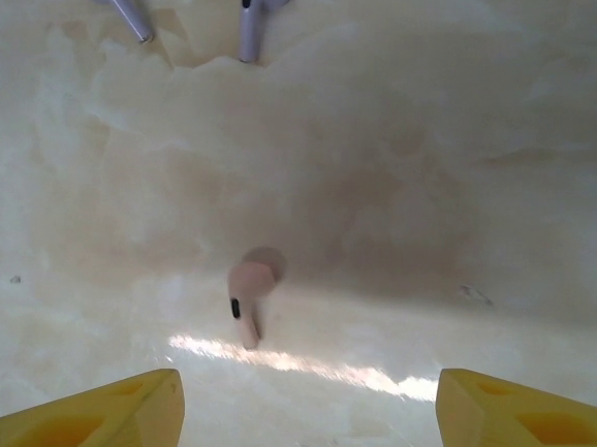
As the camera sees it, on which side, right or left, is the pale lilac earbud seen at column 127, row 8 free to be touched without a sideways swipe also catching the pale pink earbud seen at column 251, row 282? Left
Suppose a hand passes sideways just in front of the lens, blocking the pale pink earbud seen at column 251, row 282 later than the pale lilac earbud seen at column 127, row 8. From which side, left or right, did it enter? Left
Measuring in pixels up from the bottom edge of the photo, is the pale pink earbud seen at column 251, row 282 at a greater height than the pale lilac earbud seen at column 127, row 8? No
